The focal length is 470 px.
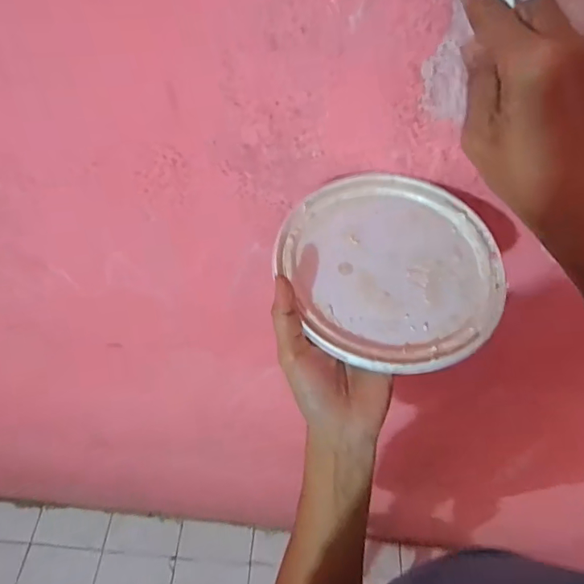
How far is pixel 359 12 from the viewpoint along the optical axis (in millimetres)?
312

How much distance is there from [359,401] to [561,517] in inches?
61.50

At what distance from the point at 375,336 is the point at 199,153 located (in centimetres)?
22.7

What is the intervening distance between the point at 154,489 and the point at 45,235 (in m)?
1.645

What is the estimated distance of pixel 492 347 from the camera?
1.376m

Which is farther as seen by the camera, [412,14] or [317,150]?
[317,150]

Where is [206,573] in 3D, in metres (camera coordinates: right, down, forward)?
(-0.353, 1.162, 1.930)

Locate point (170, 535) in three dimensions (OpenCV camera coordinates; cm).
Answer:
(-53.4, 106.6, 205.2)

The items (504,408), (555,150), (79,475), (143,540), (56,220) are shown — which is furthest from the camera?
(143,540)

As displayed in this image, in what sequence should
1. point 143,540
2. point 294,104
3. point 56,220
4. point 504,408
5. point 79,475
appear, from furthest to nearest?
1. point 143,540
2. point 79,475
3. point 504,408
4. point 56,220
5. point 294,104

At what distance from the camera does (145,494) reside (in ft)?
6.221

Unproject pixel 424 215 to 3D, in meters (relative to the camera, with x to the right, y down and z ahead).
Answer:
(0.113, -0.066, 0.400)

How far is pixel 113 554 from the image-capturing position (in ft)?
6.504

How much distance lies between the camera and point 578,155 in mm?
234

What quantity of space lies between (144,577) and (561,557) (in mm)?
1610

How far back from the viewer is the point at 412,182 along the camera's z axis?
1.352 ft

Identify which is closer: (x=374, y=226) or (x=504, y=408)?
(x=374, y=226)

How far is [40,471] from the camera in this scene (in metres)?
1.873

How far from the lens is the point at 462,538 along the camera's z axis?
4.996 ft

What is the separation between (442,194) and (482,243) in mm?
56

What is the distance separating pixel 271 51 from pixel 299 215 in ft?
0.409

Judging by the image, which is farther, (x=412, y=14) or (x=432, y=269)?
(x=432, y=269)

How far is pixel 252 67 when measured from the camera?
13.82 inches
